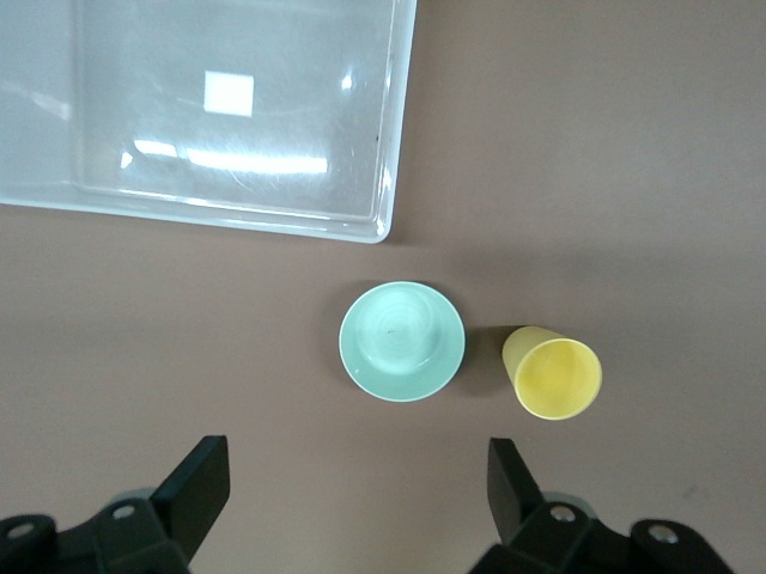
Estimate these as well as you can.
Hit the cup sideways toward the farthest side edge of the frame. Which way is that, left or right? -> left
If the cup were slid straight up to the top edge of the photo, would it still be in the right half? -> yes
